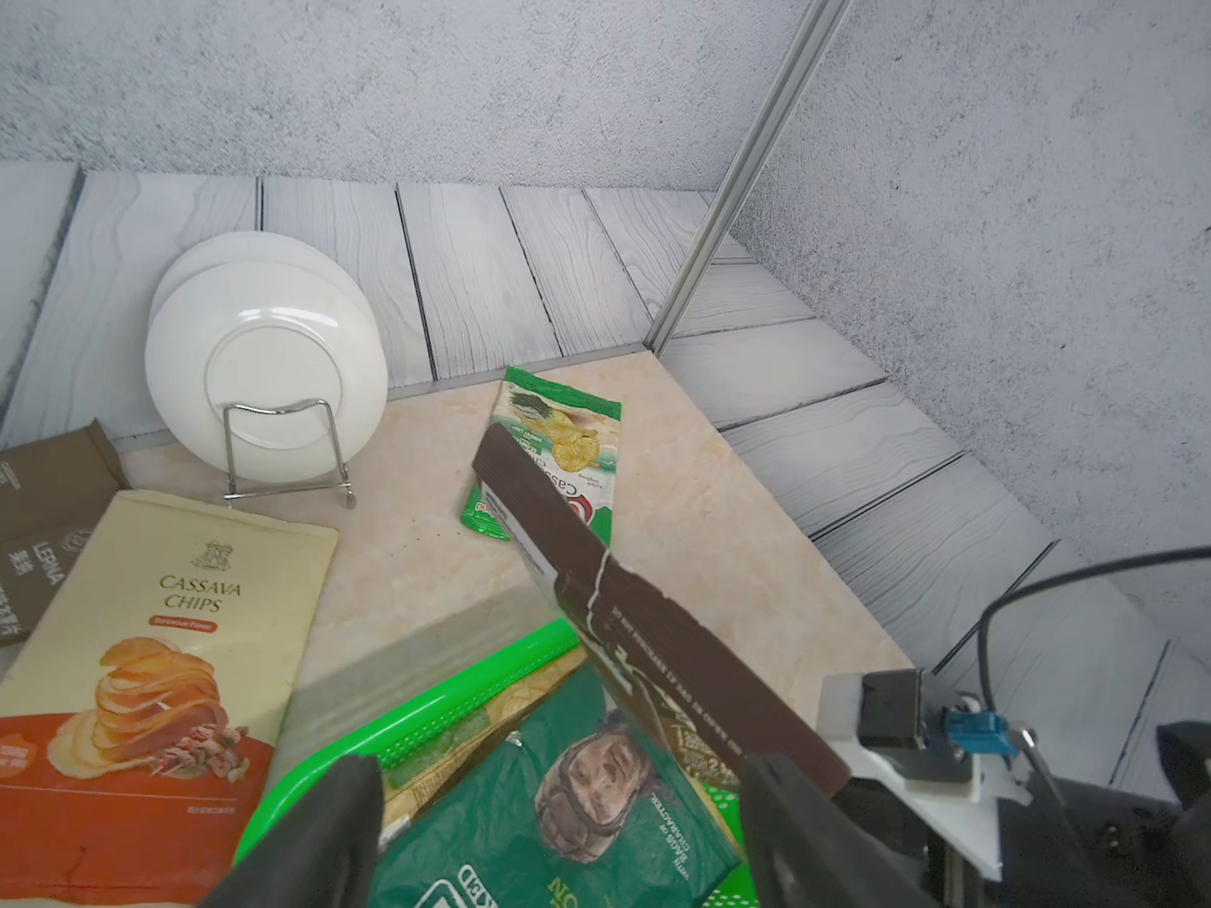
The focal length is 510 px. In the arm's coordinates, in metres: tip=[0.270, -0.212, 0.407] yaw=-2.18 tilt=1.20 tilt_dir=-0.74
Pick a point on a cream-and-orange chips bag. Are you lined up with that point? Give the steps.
Cream-and-orange chips bag: at (91, 802)
Where the gripper would land if it went straight down: (383, 896)
Gap right in the picture: about -0.201 m
Gap up in the picture: about 0.044 m
Picture right, in the arm's axes = (cos(yaw), sin(yaw)) = (cos(-2.18), sin(-2.18)) = (-0.572, -0.820)
Picture up, in the arm's axes = (-sin(yaw), cos(yaw)) = (0.820, -0.572)
Move = gap right * picture right + gap up * picture up = -0.201 * (-0.572, -0.820) + 0.044 * (0.820, -0.572) = (0.151, 0.140) m
Target = tip + move = (0.270, -0.212) + (0.151, 0.140) = (0.421, -0.072) m
Length of the move = sqrt(0.151^2 + 0.140^2) = 0.206 m
Lined up (within 0.02 m)? 0.206 >= 0.02, so no
